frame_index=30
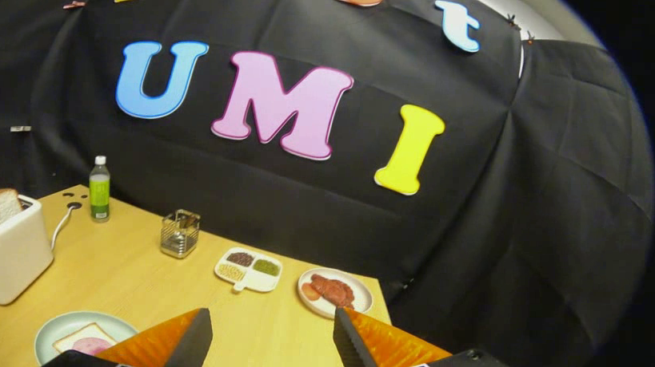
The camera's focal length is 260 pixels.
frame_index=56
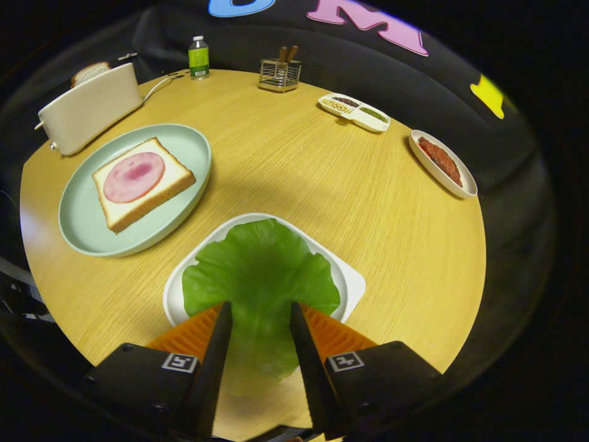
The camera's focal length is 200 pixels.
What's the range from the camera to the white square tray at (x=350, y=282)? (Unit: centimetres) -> ~16.8 cm
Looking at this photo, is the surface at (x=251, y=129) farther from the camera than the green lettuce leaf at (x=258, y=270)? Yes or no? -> yes
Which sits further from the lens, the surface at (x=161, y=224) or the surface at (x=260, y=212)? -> the surface at (x=260, y=212)
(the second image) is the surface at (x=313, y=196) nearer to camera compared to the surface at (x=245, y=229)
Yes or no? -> no
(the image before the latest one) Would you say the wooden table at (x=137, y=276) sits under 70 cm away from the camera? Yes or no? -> yes
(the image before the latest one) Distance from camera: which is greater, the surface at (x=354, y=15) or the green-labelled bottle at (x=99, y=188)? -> the surface at (x=354, y=15)
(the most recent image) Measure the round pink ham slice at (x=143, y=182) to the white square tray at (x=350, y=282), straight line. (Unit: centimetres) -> ~23.1 cm
